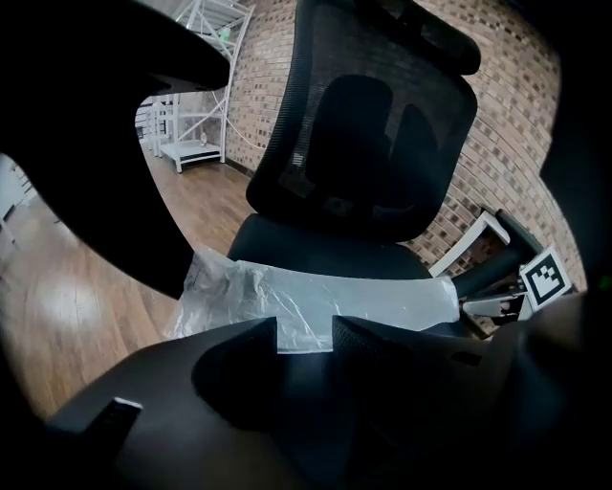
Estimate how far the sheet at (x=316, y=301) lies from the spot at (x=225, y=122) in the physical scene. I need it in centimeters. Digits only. 203.9
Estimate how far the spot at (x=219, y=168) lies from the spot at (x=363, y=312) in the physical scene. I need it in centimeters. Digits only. 190.2
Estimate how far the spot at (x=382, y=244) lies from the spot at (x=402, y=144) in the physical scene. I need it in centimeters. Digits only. 24.0
